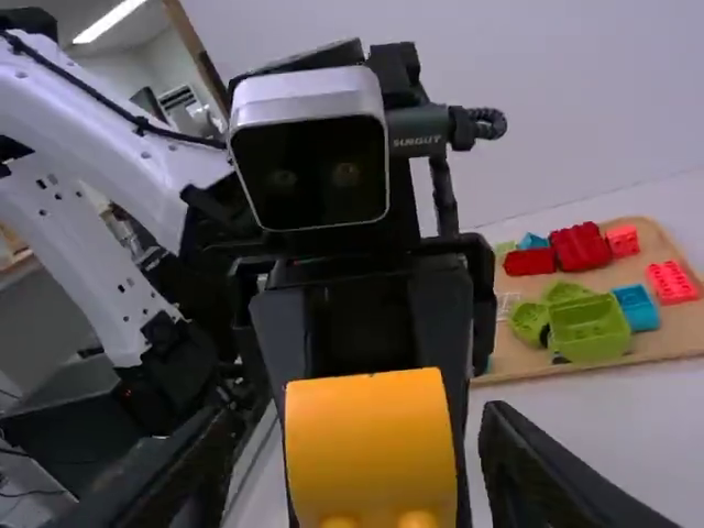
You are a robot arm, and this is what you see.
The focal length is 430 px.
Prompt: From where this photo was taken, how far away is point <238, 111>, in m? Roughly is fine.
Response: 0.11 metres

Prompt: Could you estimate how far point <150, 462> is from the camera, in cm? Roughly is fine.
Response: 7 centimetres

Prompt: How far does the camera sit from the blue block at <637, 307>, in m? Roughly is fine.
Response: 0.43 metres

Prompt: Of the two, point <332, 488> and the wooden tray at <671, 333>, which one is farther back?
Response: The wooden tray at <671, 333>

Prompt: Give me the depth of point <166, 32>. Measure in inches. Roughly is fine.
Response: 118 inches

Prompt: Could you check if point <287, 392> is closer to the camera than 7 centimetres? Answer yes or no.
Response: No

